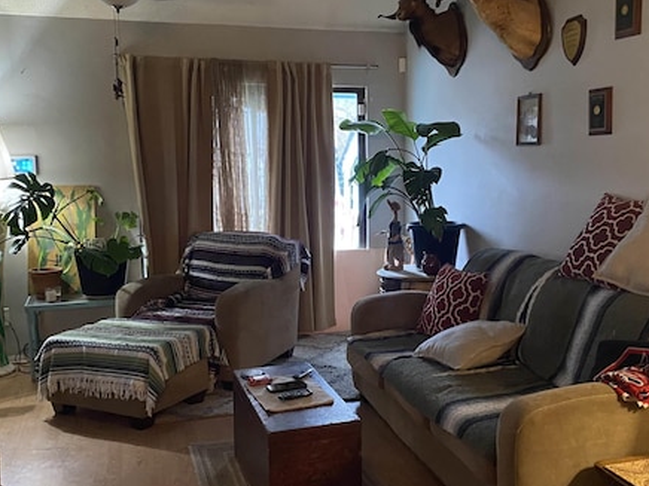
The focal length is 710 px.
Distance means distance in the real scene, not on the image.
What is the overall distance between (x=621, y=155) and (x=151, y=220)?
10.2 feet

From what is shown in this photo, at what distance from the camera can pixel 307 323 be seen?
204 inches

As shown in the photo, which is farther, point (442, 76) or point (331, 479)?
point (442, 76)

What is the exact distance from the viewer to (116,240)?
4509 mm

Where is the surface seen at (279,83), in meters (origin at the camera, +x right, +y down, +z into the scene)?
(-0.31, -1.10, 4.92)

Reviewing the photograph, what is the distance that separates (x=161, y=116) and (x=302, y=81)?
3.25 ft

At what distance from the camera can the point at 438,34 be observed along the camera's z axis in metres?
4.26

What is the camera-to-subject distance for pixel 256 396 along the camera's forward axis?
282 centimetres

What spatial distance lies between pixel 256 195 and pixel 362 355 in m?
1.92

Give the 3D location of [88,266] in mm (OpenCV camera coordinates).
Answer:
(-1434, 144, 4438)

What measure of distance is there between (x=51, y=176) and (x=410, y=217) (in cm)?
254

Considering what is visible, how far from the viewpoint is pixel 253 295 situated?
3991 millimetres

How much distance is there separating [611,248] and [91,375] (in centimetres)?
248

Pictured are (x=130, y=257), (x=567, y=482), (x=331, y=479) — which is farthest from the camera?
(x=130, y=257)

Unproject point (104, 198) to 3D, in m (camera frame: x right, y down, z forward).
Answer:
(-1.45, -0.30, 4.82)

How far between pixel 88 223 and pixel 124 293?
2.61 ft

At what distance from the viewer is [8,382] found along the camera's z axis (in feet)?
14.2

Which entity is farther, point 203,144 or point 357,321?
point 203,144

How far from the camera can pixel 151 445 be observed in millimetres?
3355

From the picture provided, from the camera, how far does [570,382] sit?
2.65 meters

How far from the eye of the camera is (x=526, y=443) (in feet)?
6.89

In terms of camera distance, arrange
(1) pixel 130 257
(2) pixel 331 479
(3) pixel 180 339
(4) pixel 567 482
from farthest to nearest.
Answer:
(1) pixel 130 257, (3) pixel 180 339, (2) pixel 331 479, (4) pixel 567 482
